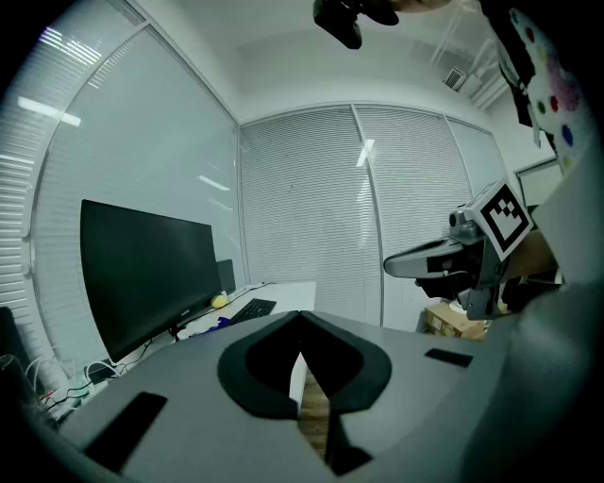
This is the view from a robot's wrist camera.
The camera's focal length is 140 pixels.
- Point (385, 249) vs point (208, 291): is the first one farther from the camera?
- Yes.
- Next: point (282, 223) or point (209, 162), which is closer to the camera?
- Point (209, 162).
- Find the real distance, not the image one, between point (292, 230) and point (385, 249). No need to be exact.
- 30 inches.
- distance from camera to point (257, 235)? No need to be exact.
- 47 inches.
